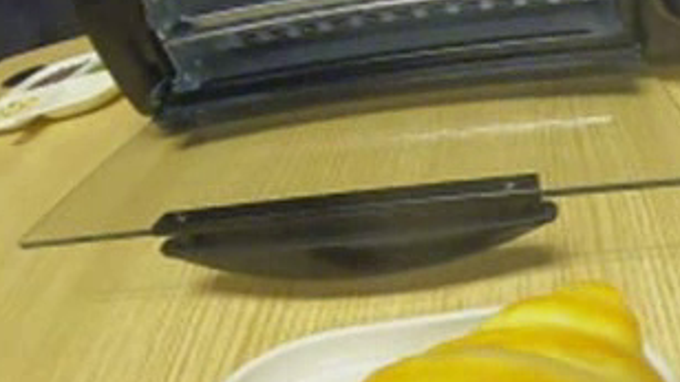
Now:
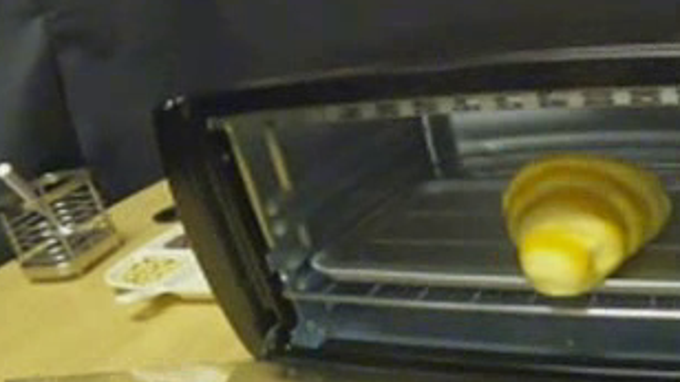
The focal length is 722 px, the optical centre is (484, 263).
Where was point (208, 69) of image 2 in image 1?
out of view
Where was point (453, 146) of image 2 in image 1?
out of view
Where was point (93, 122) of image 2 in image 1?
out of view
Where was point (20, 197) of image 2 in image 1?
out of view
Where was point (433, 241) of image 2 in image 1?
out of view
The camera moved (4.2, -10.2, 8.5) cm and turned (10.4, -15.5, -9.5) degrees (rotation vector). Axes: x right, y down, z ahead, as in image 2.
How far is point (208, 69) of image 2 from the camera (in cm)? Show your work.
Match in image 1: out of view, so can't triangulate
Depth by eye ≈ 92.4 cm
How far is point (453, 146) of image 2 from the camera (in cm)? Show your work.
Match in image 1: out of view, so can't triangulate
Depth by eye ≈ 47.0 cm
